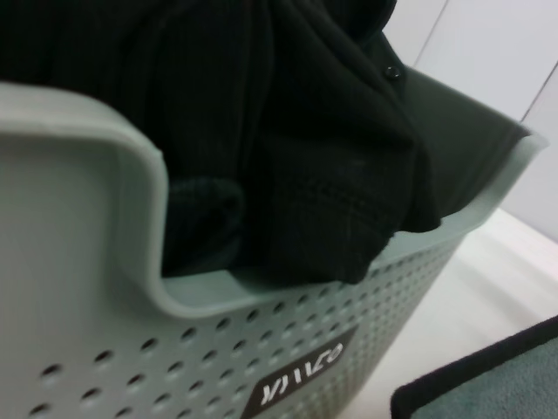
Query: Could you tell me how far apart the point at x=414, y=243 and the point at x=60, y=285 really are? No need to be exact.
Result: Estimated: 12 centimetres.
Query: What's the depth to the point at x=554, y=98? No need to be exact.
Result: It's 70 centimetres away.
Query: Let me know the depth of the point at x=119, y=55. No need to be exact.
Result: About 8 centimetres.
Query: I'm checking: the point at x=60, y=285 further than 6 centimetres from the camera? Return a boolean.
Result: True
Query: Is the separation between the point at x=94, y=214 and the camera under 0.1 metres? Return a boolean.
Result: True
